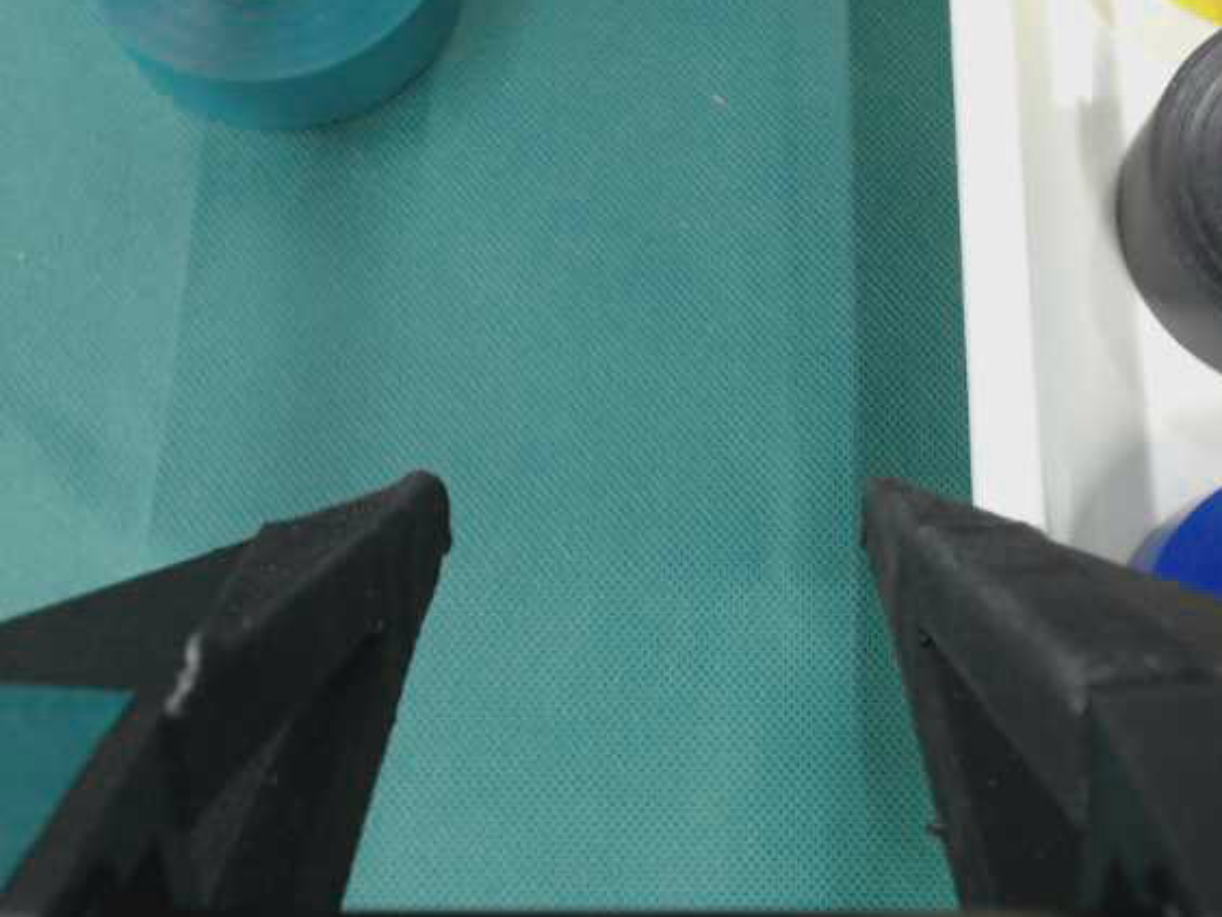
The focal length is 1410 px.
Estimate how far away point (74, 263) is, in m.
0.260
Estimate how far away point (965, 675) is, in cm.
11.9
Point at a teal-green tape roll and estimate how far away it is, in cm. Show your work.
Position in the image: (306, 46)
Opposite edges: (109, 24), (453, 24)
Size in pixels = 453 − 109 = 344 px
Physical size ≈ 6.2 cm
Distance = focal length × physical size / size in pixels = 1410 × 6.2 / 344 = 25.4 cm
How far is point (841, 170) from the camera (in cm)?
26.8
